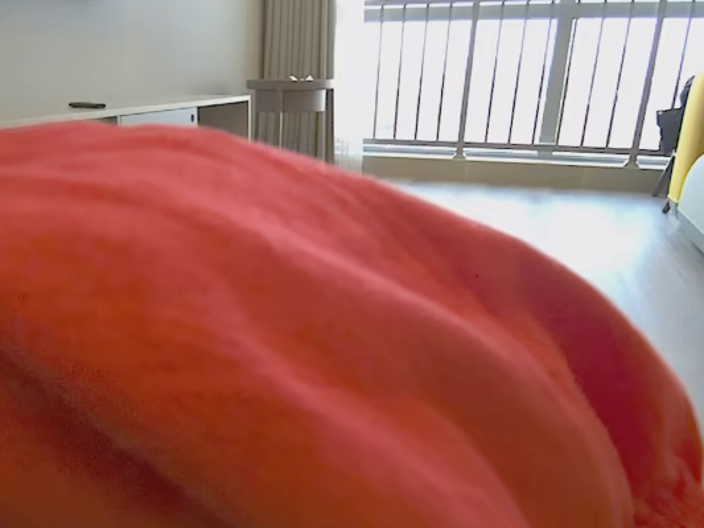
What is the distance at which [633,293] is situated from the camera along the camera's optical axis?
6.447ft

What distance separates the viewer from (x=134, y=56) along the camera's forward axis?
236.2 cm

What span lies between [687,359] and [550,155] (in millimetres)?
2167

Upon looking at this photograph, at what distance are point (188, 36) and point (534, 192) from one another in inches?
69.44

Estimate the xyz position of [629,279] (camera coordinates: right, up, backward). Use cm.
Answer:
(79.2, -4.6, -208.2)

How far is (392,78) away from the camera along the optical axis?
3.675 m

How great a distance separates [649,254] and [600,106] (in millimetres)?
1450

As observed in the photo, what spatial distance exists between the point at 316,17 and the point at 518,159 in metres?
1.251

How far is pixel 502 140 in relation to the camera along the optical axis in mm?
3665

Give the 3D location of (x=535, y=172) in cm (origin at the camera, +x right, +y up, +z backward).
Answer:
(89.2, 45.5, -348.9)

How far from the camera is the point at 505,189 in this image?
3379 millimetres

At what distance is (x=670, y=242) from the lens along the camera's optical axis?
247.7 centimetres

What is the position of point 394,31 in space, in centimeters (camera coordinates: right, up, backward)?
(21.4, 124.4, -360.3)

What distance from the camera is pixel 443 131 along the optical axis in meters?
3.709

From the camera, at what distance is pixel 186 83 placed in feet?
8.949

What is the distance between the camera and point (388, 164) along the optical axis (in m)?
3.637
